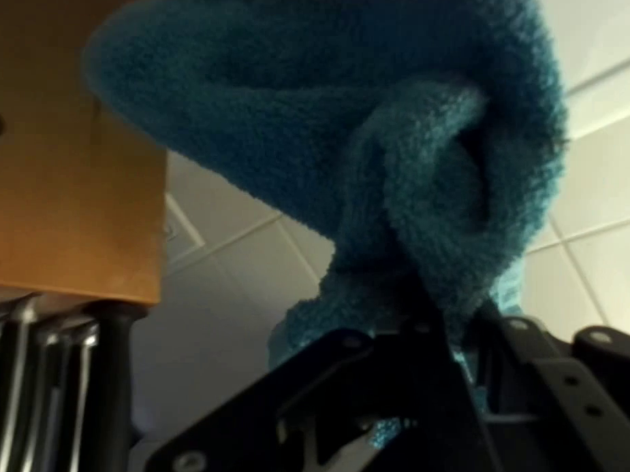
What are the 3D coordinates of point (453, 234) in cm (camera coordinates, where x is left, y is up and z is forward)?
(-3.5, 0.0, 12.5)

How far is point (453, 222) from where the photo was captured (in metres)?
0.127

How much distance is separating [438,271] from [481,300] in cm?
1.5

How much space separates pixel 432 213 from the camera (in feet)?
0.415

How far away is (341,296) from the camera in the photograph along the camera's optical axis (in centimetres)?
14.5

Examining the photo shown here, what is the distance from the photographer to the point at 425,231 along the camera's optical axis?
12.5 cm

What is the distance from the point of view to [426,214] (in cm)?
12.6

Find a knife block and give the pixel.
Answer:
(45, 217)

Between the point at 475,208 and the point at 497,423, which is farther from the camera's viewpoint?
the point at 475,208

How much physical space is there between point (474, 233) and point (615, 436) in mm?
59

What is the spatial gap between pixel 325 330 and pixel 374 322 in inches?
0.55

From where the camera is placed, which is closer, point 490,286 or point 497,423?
point 497,423

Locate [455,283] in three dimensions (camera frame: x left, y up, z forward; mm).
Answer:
(-36, -12, 126)

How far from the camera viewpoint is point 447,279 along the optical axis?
12.6cm

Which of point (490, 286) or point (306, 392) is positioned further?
point (490, 286)

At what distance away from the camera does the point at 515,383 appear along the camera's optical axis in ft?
0.347

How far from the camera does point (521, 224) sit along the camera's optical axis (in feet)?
0.395

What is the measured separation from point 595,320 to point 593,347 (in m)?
0.398

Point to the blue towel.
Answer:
(297, 129)
